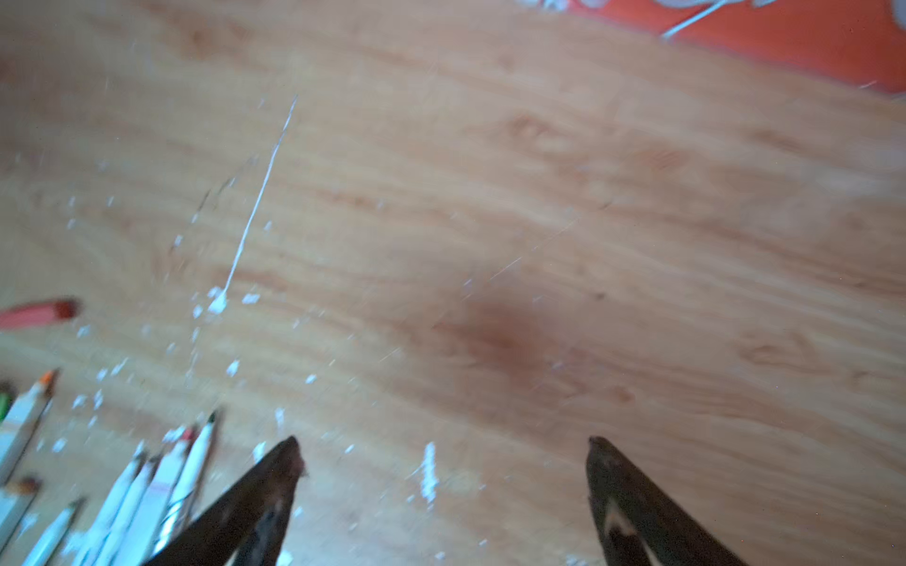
Question: How far do I shift left or right to line up with the white pen at (x=184, y=492)?
A) 0.147 meters to the left B) 0.147 meters to the right
Answer: A)

Question: In the wrist camera, up or down from the end effector centerline, how far is the white pen at (x=184, y=492)?
A) 0.099 meters up B) 0.099 meters down
Answer: B)

Question: How far does the hand have to reach forward to get level with the white pen at (x=184, y=492)?
A) 0.050 meters B) 0.084 meters C) 0.237 meters D) 0.141 meters
Answer: A)

